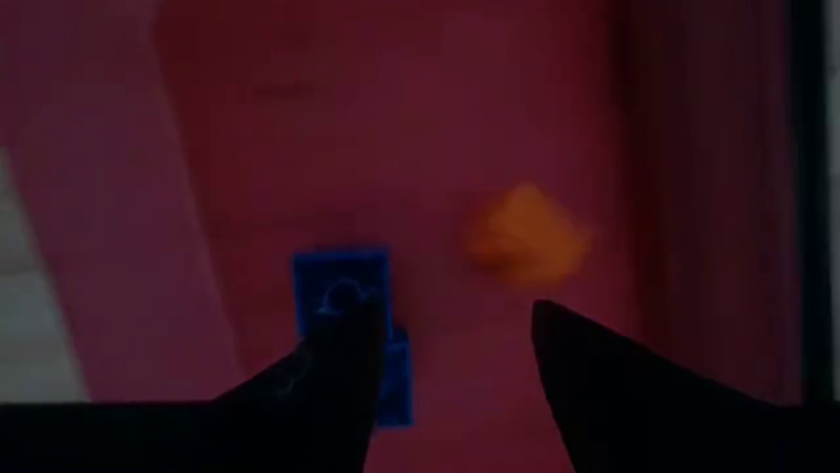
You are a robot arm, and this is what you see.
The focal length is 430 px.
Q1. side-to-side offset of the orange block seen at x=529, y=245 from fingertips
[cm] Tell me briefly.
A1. Something like 3.3 centimetres right.

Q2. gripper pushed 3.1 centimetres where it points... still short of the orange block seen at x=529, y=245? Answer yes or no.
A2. Yes

